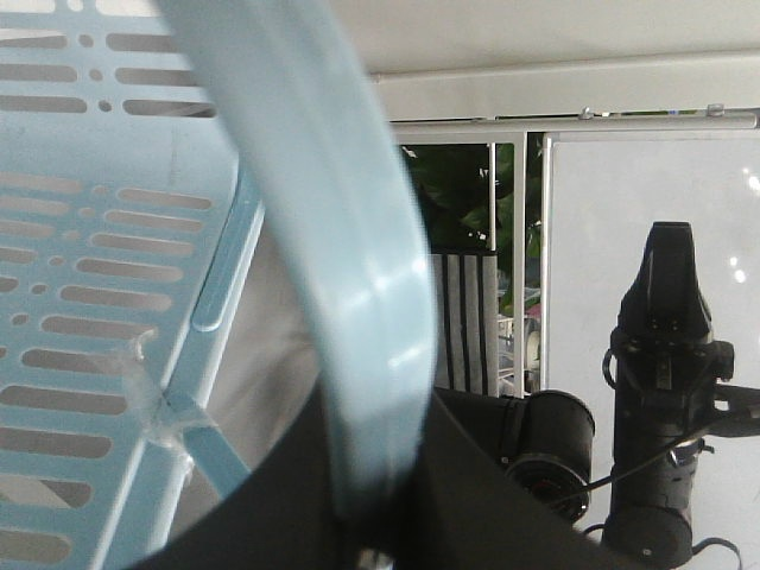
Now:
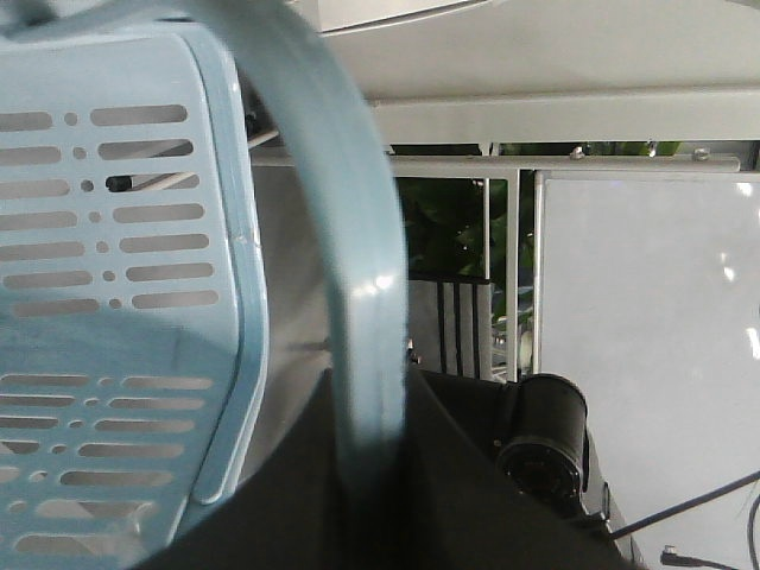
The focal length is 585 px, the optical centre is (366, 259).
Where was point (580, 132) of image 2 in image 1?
[587, 102]
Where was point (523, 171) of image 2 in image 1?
[530, 135]
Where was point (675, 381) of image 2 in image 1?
hidden
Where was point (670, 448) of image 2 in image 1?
hidden
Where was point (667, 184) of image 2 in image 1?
[679, 145]
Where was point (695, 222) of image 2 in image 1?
[708, 184]
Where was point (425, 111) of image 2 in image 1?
[430, 84]
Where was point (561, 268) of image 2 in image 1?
[569, 236]
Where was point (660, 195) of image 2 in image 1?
[672, 156]
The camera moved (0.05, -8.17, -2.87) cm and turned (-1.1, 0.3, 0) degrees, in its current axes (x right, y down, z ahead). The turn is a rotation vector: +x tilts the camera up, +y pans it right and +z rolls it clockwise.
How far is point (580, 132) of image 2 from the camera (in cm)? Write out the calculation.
Same point in image 1: (587, 102)
Lens distortion: small
Corrected for the turn = (587, 102) rotated by (1.1, -0.3, 0) degrees = (585, 90)
Disparity in y = 90 - 132 = -42 px
Pixels from centre = 90 - 259 = -169 px
Depth = (focal length * move down - pixels from centre * move ahead) / disparity = (585 * (-8.17) - (-169) * (-2.87)) / (-42) = (-4779.45 - 485.03) / (-42) = -5264.48 / (-42) = 125.3 cm
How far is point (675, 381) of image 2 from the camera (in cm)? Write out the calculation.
Same point in image 1: hidden, so can't triangulate
Depth by eye: about 112.6 cm
